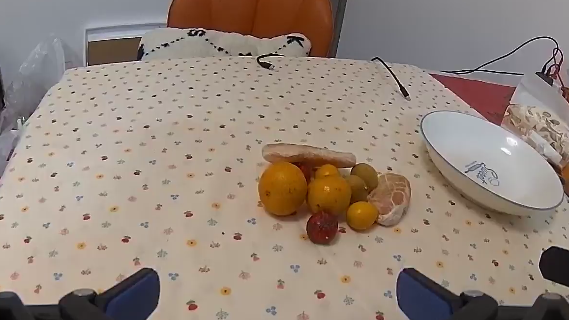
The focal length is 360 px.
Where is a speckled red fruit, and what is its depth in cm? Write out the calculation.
Pixel: (322, 224)
Edges: (321, 211), (321, 244)
Size in the image = 244 - 211 = 33 px
Real size ≈ 2.6 cm
Depth = focal length * real size / size in the image = 360 * 2.6 / 33 = 28.4 cm
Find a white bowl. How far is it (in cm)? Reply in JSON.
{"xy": [486, 162], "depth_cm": 43.0}
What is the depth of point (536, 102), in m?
0.494
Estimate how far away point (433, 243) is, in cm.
30.5
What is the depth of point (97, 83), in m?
0.482
